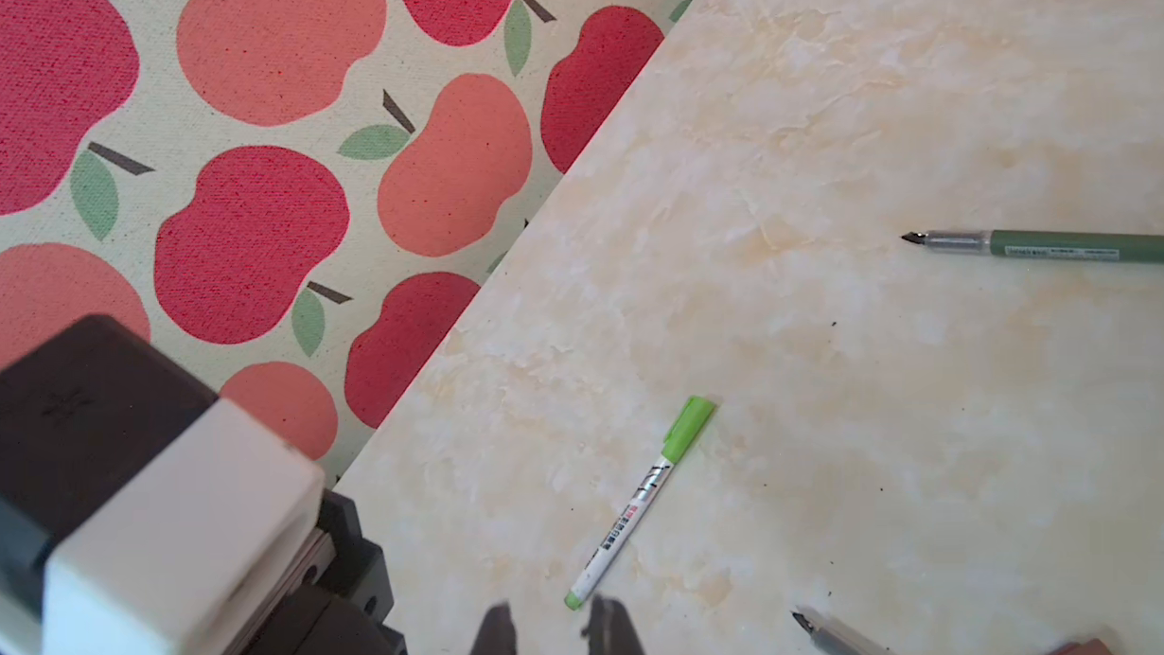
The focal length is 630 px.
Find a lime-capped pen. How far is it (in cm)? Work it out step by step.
Position in the image: (643, 502)
Opposite edges: (574, 609), (704, 399)
Span in the image = sqrt((704 - 574)^2 + (609 - 399)^2) = 247 px
Real span ≈ 13.9 cm
Distance from the camera = focal length * real span / span in the image = 630 * 13.9 / 247 = 35.5 cm
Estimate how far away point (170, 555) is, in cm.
8.3
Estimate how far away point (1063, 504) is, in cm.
25.6
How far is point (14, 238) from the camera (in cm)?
49.6
